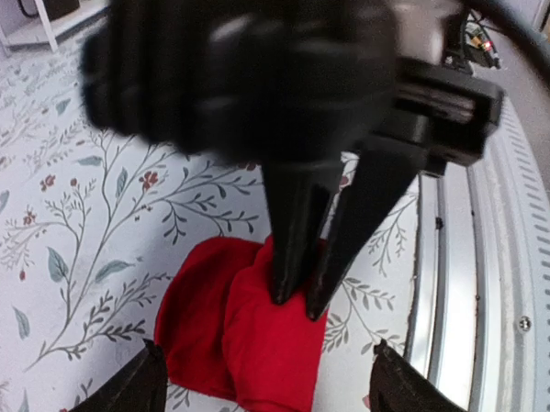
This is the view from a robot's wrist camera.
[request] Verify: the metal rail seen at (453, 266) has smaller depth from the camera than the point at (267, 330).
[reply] no
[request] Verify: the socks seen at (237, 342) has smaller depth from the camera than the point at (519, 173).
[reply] yes
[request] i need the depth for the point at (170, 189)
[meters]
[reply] approximately 0.204 meters
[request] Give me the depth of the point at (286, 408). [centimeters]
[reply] approximately 10.0 centimeters
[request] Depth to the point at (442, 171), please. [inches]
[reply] approximately 4.9 inches
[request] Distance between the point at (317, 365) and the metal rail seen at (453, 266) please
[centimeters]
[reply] approximately 11.1 centimeters
